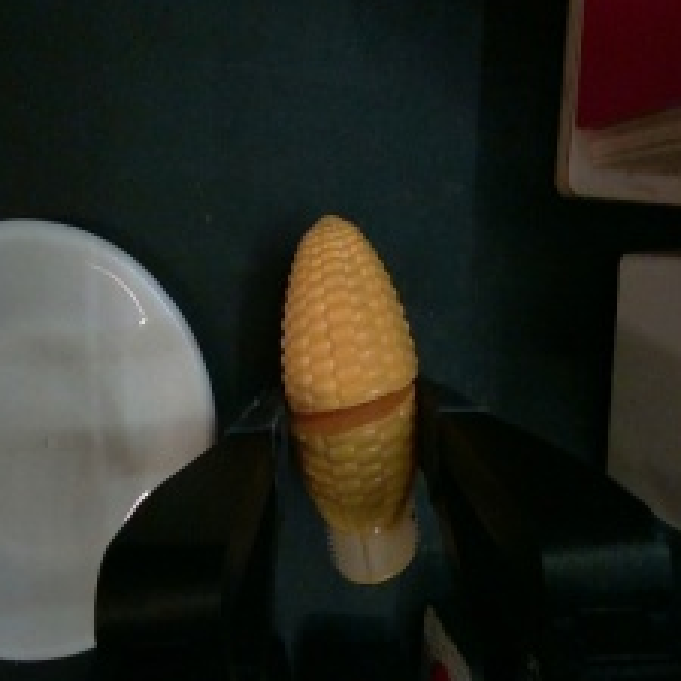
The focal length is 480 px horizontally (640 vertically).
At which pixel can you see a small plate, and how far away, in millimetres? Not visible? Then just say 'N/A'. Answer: 46,419, 131 millimeters
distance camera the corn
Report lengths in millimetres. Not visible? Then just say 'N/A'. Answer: 118 millimeters
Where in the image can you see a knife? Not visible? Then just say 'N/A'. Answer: N/A
